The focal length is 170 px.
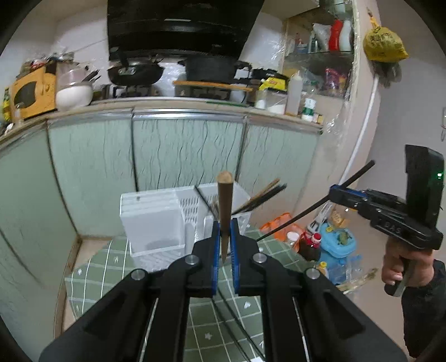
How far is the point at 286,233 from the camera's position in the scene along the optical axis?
0.847 metres

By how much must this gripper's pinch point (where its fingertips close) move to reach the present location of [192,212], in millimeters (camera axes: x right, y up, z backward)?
(-67, -25, -241)

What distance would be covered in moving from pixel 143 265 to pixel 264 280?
0.299 metres

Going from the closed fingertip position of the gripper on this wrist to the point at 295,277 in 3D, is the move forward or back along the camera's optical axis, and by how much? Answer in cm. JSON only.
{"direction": "back", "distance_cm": 6.5}

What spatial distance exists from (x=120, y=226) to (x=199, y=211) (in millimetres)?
648

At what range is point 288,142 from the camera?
0.756 metres

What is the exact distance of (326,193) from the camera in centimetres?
77.5

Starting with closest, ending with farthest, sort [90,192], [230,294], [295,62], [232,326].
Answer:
[232,326]
[230,294]
[90,192]
[295,62]

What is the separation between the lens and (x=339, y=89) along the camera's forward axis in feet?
2.170

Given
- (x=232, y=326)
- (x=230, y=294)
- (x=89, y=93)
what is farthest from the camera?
(x=89, y=93)

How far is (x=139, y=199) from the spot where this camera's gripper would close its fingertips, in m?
0.207

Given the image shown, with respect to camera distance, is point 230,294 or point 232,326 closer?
point 232,326

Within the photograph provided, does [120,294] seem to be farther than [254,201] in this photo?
No

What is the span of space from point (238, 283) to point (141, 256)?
264 millimetres

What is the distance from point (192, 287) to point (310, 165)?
3.165 feet

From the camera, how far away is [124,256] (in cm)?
35.0

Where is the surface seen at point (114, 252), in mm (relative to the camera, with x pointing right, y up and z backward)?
(-280, -173, -349)

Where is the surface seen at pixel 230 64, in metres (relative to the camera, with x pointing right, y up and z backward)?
(0.036, 0.620, -0.722)

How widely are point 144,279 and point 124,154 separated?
2.203ft

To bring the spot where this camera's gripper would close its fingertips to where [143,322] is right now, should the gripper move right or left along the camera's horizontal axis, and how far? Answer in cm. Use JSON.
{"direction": "left", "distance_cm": 3.1}

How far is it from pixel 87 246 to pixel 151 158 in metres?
0.712

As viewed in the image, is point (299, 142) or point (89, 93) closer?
point (89, 93)

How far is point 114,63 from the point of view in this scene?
0.764 meters

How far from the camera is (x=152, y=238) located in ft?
0.917

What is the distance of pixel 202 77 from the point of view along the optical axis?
0.733m

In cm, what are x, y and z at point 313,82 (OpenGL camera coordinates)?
(47.3, 54.3, -69.2)

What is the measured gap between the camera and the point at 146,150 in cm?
62.3
